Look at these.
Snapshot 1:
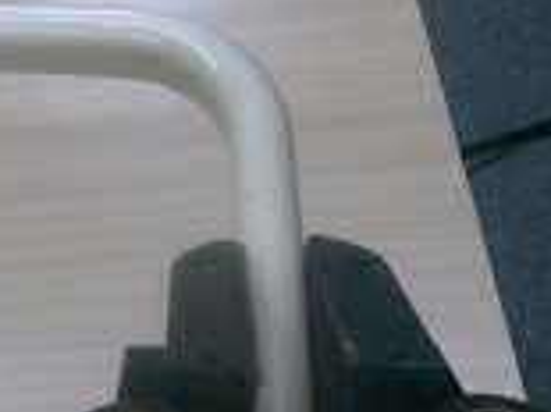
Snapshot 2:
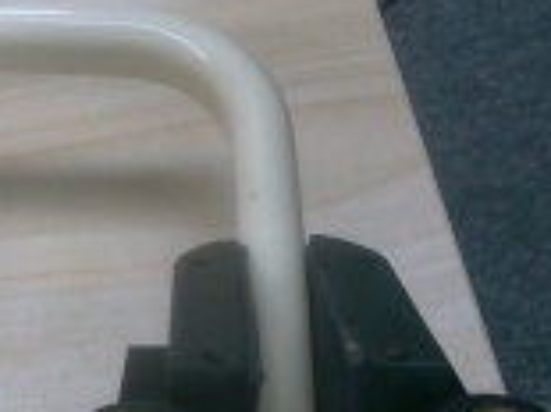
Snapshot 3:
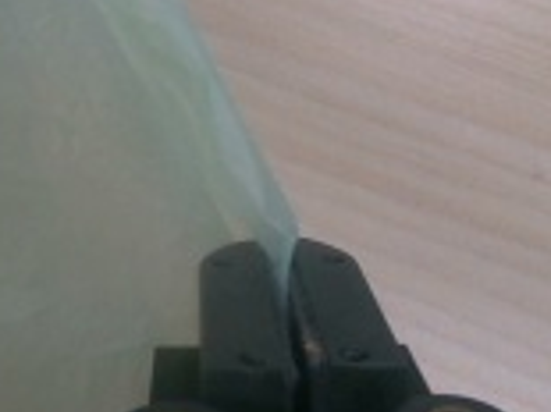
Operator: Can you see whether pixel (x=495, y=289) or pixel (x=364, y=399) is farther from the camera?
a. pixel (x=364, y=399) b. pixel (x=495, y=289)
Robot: b
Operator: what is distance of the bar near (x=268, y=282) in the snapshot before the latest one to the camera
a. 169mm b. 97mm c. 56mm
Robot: b
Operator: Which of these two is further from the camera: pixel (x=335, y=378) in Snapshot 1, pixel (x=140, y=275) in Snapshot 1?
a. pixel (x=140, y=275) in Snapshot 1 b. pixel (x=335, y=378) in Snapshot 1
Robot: a
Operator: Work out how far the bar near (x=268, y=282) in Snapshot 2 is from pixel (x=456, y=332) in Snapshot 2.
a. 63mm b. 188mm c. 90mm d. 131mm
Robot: a
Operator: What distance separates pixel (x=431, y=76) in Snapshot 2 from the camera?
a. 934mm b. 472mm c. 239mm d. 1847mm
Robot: a
